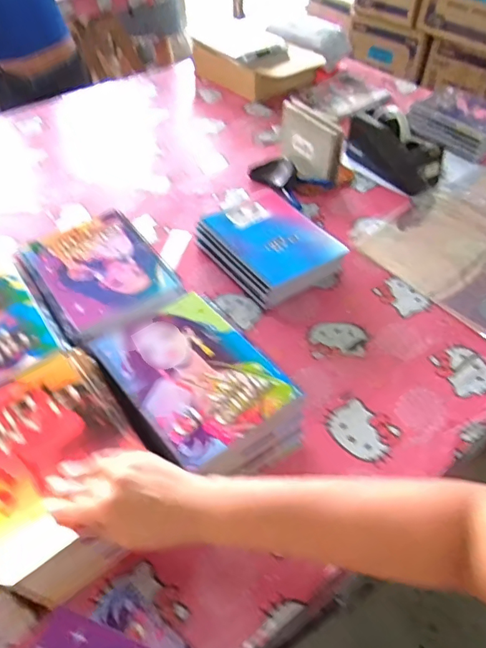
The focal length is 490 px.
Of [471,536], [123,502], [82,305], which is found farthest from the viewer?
[82,305]

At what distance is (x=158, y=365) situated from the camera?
55.4cm

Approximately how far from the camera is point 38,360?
54.4 cm

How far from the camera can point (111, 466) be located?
1.353ft

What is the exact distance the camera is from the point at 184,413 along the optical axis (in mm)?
506

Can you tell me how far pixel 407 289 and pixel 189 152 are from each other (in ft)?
1.90

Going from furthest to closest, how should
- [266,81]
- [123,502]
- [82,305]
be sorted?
[266,81] > [82,305] > [123,502]

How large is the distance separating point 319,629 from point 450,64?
211.7 centimetres

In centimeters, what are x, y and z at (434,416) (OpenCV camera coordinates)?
(24.3, 11.8, 62.3)

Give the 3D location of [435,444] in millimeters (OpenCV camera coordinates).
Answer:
(235, 148, 599)

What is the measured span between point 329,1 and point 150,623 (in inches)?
102.56

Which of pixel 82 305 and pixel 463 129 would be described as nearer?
pixel 82 305

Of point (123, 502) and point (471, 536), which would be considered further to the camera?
point (123, 502)

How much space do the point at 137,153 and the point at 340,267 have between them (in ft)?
1.93

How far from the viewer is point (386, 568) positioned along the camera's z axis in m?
0.35

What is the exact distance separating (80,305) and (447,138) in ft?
2.97

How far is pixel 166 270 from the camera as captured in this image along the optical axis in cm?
65.8

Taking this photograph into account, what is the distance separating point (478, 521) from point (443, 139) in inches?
39.05

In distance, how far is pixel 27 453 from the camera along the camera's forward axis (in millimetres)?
469

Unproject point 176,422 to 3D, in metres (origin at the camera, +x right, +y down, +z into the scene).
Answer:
(-0.068, 0.101, 0.498)

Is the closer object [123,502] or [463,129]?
[123,502]

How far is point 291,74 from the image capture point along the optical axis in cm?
120.1

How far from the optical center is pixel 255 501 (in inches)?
14.46
